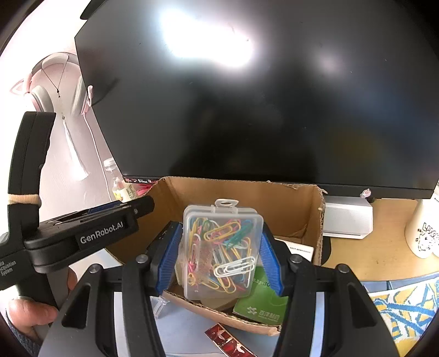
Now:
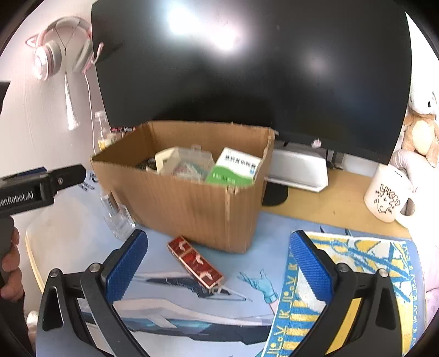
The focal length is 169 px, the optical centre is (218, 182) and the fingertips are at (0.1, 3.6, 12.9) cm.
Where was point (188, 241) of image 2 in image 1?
[227, 329]
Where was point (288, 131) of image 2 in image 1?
[331, 183]
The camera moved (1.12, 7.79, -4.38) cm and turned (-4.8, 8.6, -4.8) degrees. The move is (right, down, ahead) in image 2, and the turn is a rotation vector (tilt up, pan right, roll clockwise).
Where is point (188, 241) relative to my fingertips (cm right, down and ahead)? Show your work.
Same point in image 1: (227, 329)
Lens distortion: too large to triangulate
Depth by eye: about 20.2 cm
Right of the camera: about -3.8 cm
Down from the camera: about 7.4 cm
Offset = (right, down, depth) - fingertips = (-3.8, 7.4, 20.2) - (0.1, 3.6, 12.9) = (-3.9, 3.8, 7.3) cm
Between the fingers? no
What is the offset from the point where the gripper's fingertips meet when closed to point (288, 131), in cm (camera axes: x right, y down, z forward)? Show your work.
Same point in image 1: (331, 183)
Lens distortion: too large to triangulate
Depth by eye: about 24.1 cm
Right of the camera: about 10.9 cm
Down from the camera: about -8.1 cm
Offset = (right, down, depth) - fingertips = (10.9, -8.1, 24.1) - (0.1, 3.6, 12.9) = (10.8, -11.7, 11.2) cm
Between the fingers? no
